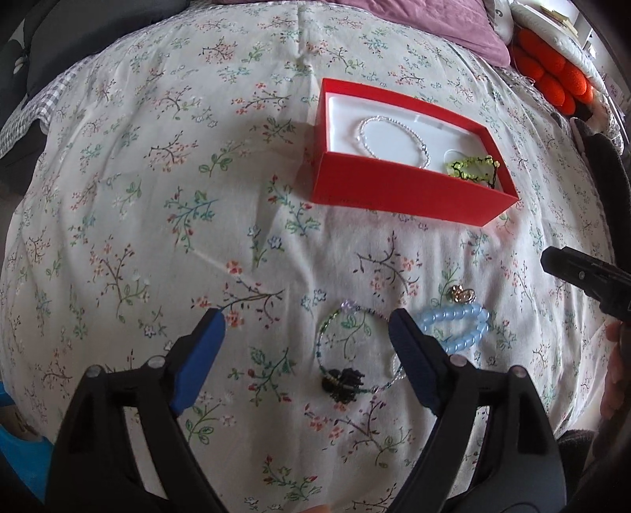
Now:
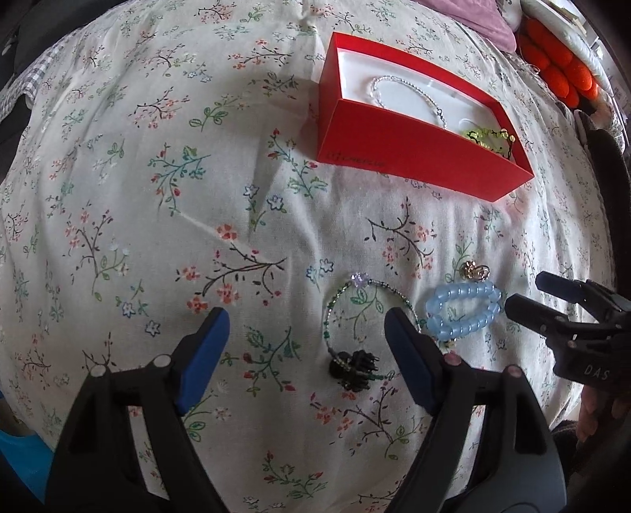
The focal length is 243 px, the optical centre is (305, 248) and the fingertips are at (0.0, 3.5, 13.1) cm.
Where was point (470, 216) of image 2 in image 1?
[456, 243]
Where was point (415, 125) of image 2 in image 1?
[397, 169]
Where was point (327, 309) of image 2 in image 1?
[320, 333]
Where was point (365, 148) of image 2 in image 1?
[352, 191]
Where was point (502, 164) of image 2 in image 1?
[485, 193]
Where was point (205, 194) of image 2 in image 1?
[215, 234]
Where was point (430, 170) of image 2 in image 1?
[416, 205]
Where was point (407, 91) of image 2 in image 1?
[393, 130]
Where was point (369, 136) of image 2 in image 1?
[355, 180]
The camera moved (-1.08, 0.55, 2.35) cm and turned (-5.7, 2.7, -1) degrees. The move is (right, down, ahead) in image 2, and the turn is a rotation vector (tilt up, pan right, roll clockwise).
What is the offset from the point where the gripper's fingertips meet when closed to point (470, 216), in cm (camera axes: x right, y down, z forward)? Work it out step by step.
Same point in image 1: (456, 243)
Lens distortion: too large to triangulate
Depth ≈ 16.4 cm
Right of the camera ≈ 13.5 cm
Down from the camera ≈ -2.7 cm
Offset = (right, down, depth) - fingertips = (13.5, -2.7, 16.4) - (0.0, 3.5, 13.1) = (13.5, -6.2, 3.3) cm
If I closed now, would that point be between the fingertips? no
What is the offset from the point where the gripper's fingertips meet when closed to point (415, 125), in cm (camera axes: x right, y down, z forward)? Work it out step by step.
Same point in image 1: (397, 169)
Lens distortion: too large to triangulate
Depth ≈ 11.2 cm
Right of the camera ≈ 6.1 cm
Down from the camera ≈ -6.8 cm
Offset = (right, down, depth) - fingertips = (6.1, -6.8, 11.2) - (0.0, 3.5, 13.1) = (6.1, -10.3, -1.9) cm
If I closed now, would that point be between the fingertips? no
